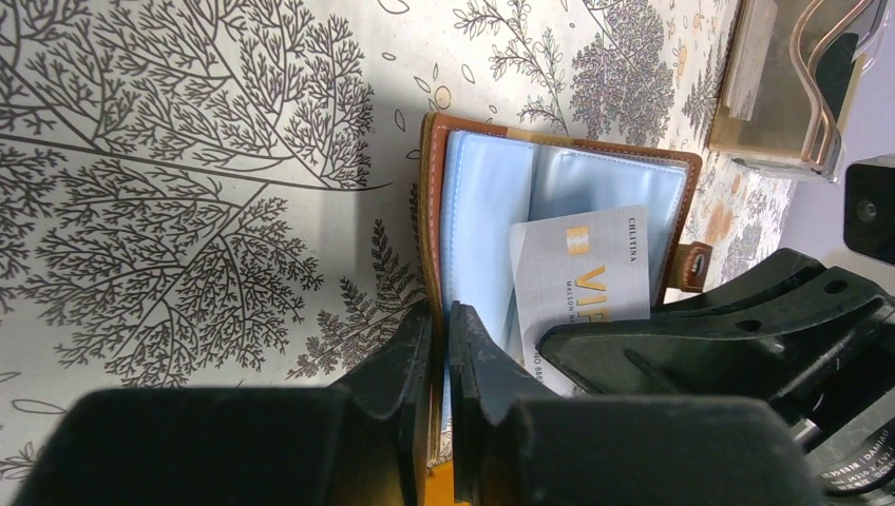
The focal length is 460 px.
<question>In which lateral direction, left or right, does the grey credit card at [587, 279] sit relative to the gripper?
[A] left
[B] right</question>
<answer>B</answer>
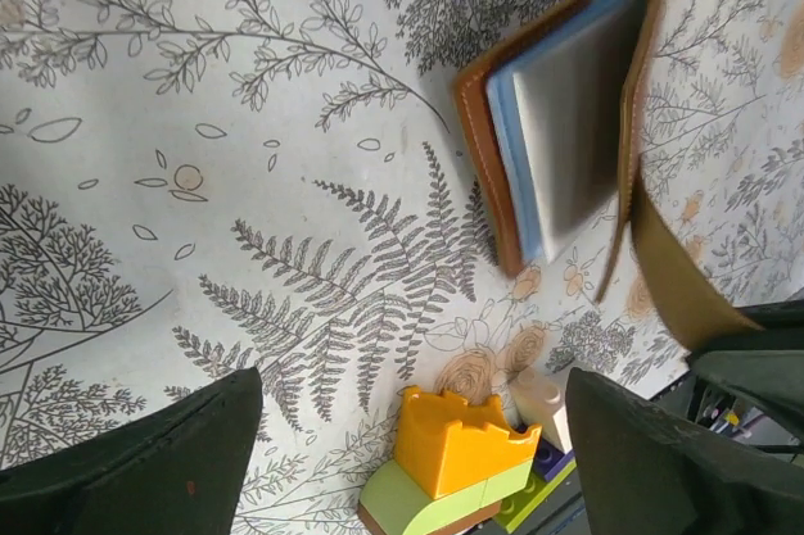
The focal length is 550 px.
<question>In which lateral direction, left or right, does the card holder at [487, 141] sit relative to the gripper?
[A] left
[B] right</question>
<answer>B</answer>
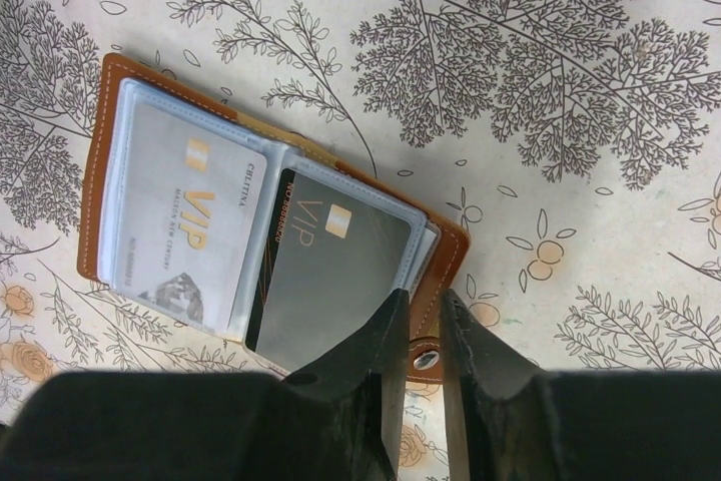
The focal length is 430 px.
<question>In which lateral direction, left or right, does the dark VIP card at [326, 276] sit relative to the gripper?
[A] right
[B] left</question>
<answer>B</answer>
